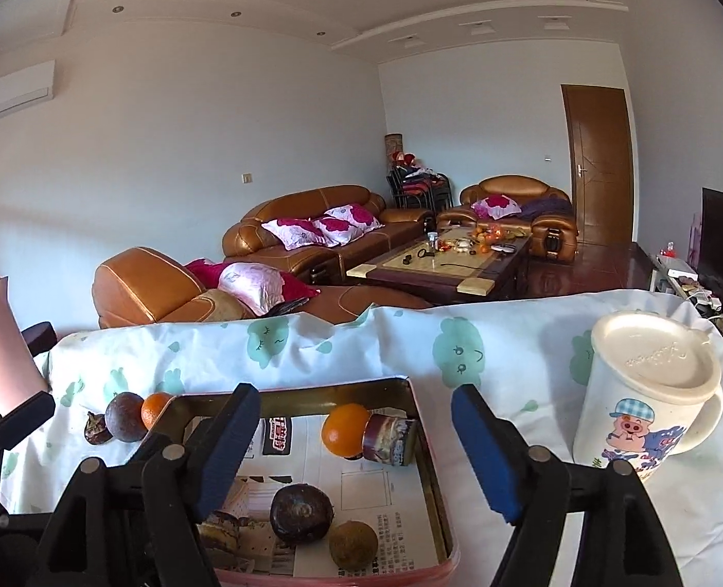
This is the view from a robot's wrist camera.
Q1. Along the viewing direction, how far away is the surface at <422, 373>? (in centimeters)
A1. 24.8

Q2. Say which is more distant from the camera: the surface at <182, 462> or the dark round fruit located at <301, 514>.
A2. dark round fruit located at <301, 514>

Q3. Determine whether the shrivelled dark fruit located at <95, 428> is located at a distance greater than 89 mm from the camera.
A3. yep

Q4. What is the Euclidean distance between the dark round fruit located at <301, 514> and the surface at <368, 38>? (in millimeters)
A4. 4405

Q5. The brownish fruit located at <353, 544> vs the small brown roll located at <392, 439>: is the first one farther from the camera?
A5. nope

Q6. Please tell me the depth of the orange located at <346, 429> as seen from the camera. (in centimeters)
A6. 20.2

